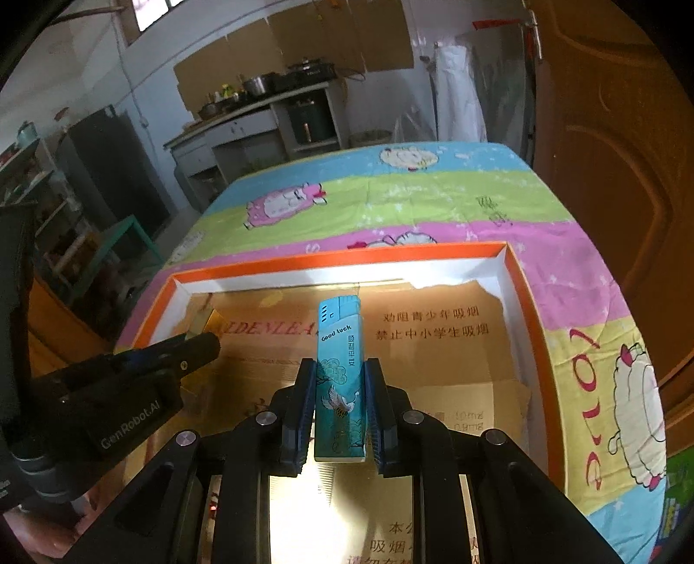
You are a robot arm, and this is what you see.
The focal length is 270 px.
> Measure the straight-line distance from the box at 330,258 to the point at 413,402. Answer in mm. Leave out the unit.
113
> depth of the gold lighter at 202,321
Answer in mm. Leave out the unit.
164
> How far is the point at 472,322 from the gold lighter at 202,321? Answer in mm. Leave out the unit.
179
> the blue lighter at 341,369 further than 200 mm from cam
no
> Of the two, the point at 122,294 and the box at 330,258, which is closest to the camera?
box at 330,258
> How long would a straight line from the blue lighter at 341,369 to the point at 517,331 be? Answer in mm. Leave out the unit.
110
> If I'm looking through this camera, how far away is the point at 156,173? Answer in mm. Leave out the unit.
2033
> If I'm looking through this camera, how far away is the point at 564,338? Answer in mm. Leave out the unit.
135
